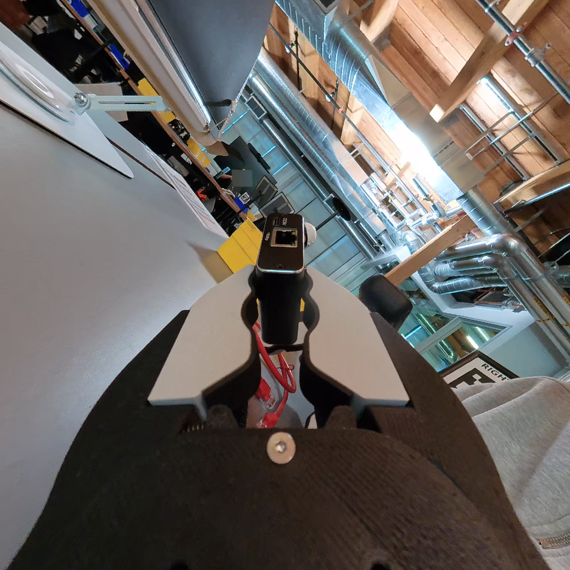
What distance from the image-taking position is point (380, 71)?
2410 mm

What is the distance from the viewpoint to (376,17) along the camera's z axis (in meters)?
2.54

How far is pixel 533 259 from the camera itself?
214.7 cm

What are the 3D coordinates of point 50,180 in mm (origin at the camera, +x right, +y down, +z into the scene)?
(-195, -87, 199)

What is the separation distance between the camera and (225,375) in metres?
0.07

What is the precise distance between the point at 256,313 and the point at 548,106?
3476 millimetres

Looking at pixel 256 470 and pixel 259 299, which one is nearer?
pixel 256 470

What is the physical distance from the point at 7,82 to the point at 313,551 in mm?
426

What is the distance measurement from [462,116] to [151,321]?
12.923ft

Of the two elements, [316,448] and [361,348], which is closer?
[316,448]

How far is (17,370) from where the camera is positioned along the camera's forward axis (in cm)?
9.8

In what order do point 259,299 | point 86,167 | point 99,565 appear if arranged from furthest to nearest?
point 86,167 > point 259,299 > point 99,565

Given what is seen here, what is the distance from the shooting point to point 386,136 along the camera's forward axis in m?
4.05

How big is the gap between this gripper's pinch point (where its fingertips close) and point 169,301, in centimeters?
14.2

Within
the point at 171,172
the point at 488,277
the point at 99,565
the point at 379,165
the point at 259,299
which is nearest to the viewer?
the point at 99,565

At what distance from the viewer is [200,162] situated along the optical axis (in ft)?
8.68

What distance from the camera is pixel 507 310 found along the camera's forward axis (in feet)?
10.22

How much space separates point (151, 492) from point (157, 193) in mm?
497

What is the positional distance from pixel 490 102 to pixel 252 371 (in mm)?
3729

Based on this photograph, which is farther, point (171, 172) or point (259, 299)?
point (171, 172)

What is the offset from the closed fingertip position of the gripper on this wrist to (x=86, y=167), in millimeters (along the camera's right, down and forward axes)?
(-223, -124, 126)

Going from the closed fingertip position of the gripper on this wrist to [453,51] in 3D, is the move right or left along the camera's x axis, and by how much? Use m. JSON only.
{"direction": "right", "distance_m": 1.717}

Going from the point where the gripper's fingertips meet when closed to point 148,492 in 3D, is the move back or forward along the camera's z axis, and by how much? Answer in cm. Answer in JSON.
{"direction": "back", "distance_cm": 10.0}

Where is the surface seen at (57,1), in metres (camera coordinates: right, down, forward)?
(-2.606, -3.251, 2.738)

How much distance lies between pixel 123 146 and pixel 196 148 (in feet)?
8.37

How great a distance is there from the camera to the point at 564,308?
2140mm

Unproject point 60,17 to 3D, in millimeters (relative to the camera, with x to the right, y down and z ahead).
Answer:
(-2688, -3200, 2866)
